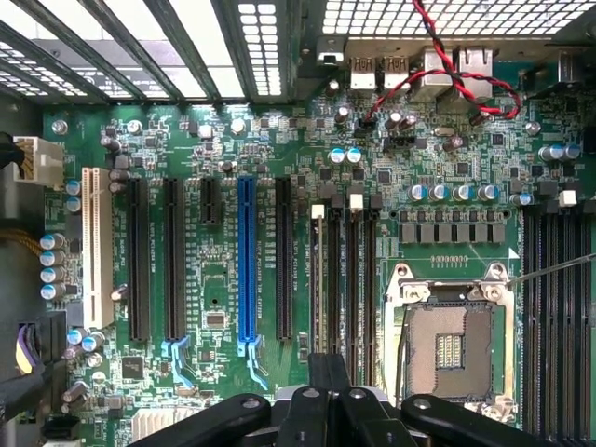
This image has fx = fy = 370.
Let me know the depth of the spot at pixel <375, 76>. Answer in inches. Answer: about 7.9 inches
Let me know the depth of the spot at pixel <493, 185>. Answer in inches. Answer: about 8.1 inches
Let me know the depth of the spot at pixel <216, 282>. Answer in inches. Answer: about 8.3 inches
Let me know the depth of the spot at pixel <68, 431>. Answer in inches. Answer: about 8.0 inches
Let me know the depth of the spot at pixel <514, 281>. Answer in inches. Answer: about 8.0 inches
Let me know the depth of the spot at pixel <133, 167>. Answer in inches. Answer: about 8.2 inches
